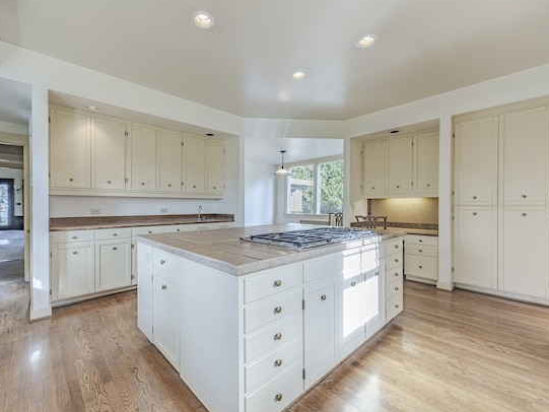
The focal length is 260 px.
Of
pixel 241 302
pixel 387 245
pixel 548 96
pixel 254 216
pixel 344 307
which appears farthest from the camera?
pixel 254 216

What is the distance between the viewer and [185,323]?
1588 millimetres

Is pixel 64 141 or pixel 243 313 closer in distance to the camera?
pixel 243 313

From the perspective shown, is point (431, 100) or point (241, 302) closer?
point (241, 302)

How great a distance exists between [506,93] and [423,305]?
8.67ft

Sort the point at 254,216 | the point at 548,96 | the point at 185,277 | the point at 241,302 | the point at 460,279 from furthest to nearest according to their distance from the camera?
1. the point at 254,216
2. the point at 460,279
3. the point at 548,96
4. the point at 185,277
5. the point at 241,302

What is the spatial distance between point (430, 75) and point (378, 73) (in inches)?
24.8

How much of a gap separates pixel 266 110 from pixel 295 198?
403 centimetres

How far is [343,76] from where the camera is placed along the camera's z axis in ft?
10.3

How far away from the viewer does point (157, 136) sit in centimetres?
393

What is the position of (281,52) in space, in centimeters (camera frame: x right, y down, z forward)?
(6, -151, 261)

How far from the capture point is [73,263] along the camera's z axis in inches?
113

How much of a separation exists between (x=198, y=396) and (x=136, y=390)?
0.45 m

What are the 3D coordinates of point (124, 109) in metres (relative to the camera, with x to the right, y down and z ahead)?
(-1.89, -1.21, 3.20)

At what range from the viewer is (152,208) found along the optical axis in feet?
14.0

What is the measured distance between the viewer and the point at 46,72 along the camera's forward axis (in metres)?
2.59

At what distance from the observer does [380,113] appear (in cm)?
430

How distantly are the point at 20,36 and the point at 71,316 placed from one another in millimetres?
2725

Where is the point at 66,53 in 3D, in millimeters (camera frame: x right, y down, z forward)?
(-2100, -1538, 2549)

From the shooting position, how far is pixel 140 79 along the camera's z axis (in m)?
3.15

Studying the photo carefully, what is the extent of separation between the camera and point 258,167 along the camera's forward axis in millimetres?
7837

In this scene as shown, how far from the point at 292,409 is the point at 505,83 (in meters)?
4.03

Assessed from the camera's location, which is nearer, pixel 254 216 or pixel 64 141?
pixel 64 141
